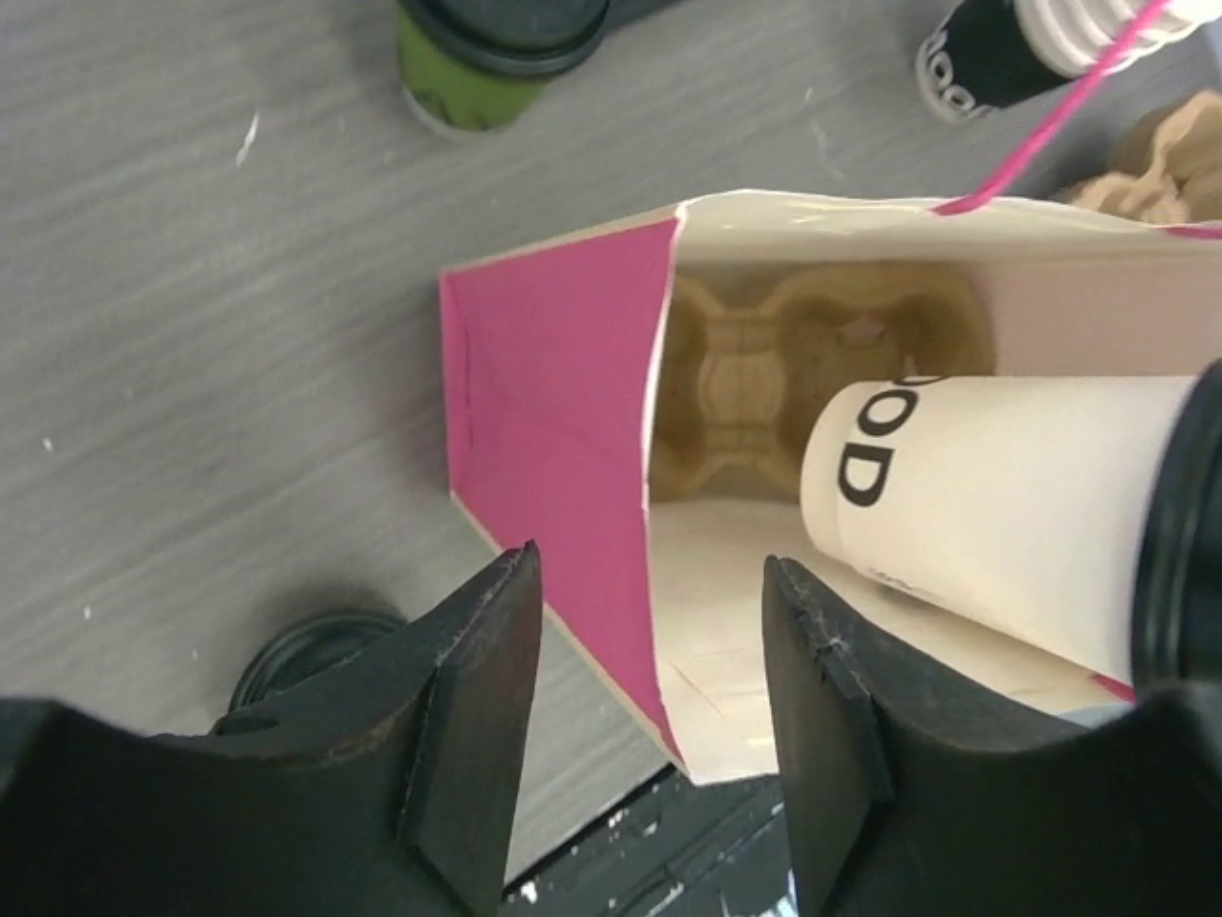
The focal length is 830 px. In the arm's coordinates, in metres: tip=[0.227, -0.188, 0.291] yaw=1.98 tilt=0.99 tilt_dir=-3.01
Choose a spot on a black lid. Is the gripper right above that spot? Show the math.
Black lid: at (512, 37)
Spot straight below the gripper: (437, 533)
Error right in the picture ≈ 0.008 m
Error up in the picture ≈ 0.189 m
Picture right, in the arm's axes = (cos(yaw), sin(yaw)) = (cos(1.98), sin(1.98)) = (-0.398, 0.917)
Picture up, in the arm's axes = (-sin(yaw), cos(yaw)) = (-0.917, -0.398)
Move = error right × picture right + error up × picture up = 0.008 × (-0.398, 0.917) + 0.189 × (-0.917, -0.398) = (-0.176, -0.068) m
Target = tip + move = (0.227, -0.188) + (-0.176, -0.068) = (0.051, -0.256) m
Distance to move = √((-0.176)² + (-0.068)²) = 0.189 m
Lined up (within 0.02 m)? 0.189 ≥ 0.02, so no
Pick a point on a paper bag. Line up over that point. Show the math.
Paper bag: at (1110, 297)
Spot straight below the gripper: (437, 533)
Error right in the picture ≈ 0.178 m
Error up in the picture ≈ 0.080 m
Picture right, in the arm's axes = (cos(yaw), sin(yaw)) = (cos(1.98), sin(1.98)) = (-0.398, 0.917)
Picture up, in the arm's axes = (-sin(yaw), cos(yaw)) = (-0.917, -0.398)
Move = error right × picture right + error up × picture up = 0.178 × (-0.398, 0.917) + 0.080 × (-0.917, -0.398) = (-0.144, 0.131) m
Target = tip + move = (0.227, -0.188) + (-0.144, 0.131) = (0.083, -0.057) m
Distance to move = √((-0.144)² + 0.131²) = 0.195 m
Lined up before the move (within 0.02 m)? 0.195 ≥ 0.02, so no
